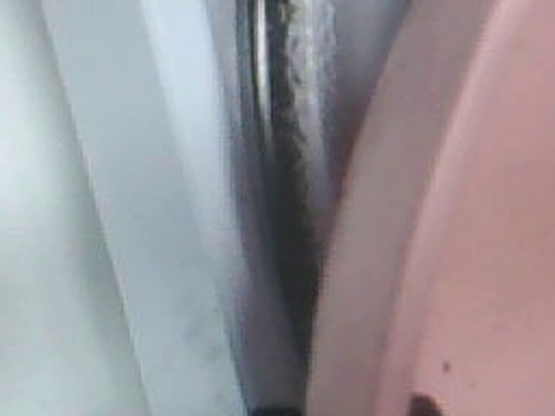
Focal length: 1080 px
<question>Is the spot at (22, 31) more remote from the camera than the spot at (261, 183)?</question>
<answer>yep</answer>
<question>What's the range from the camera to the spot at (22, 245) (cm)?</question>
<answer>15.1 centimetres</answer>
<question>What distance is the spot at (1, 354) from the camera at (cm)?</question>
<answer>15.0 centimetres</answer>
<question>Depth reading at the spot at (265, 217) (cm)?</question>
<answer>12.9 centimetres</answer>
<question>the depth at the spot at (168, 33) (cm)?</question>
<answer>12.3 centimetres</answer>
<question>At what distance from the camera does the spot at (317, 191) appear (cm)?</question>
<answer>12.9 centimetres</answer>
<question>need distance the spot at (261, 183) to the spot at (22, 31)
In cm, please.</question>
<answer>4.4 centimetres</answer>
